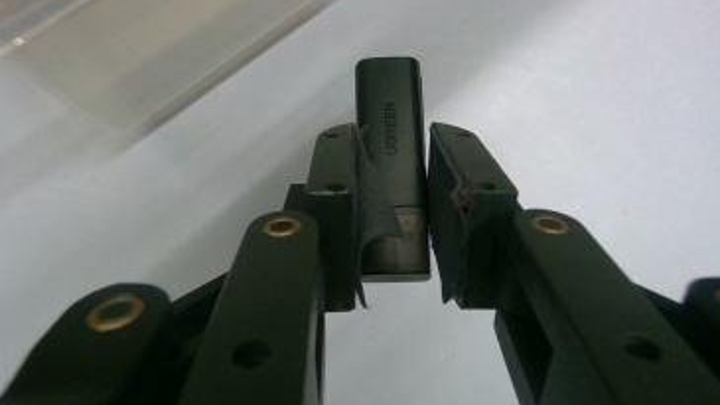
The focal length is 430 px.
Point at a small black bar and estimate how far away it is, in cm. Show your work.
Location: (389, 101)
Edge pixels: (387, 57), (396, 278)
Size in the image = √((396 - 387)² + (278 - 57)²) = 221 px
Physical size ≈ 5.5 cm
Distance from the camera = focal length × physical size / size in the image = 430 × 5.5 / 221 = 10.7 cm
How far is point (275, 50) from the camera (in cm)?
18.5
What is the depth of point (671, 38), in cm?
20.2
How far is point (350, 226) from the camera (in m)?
0.080
